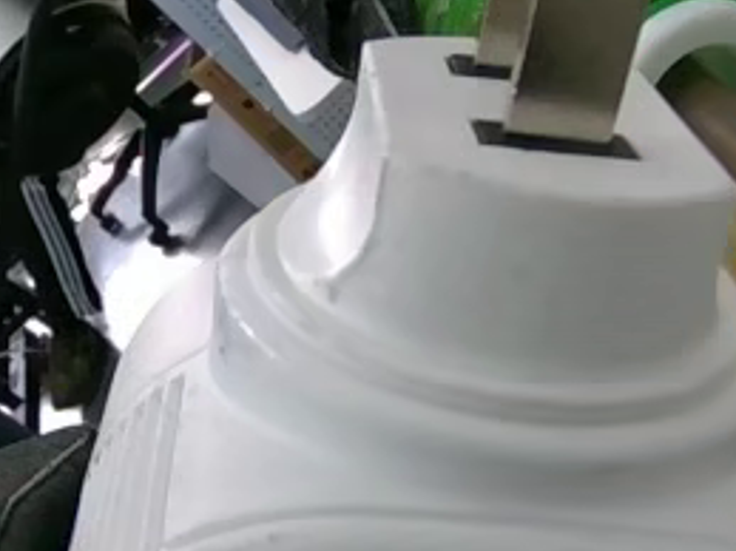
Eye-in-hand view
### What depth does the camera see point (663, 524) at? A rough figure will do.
7 centimetres

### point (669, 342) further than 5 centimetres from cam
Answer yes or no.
yes

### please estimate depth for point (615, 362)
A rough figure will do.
7 centimetres

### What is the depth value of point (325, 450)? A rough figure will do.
7 centimetres

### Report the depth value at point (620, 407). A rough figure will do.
7 centimetres

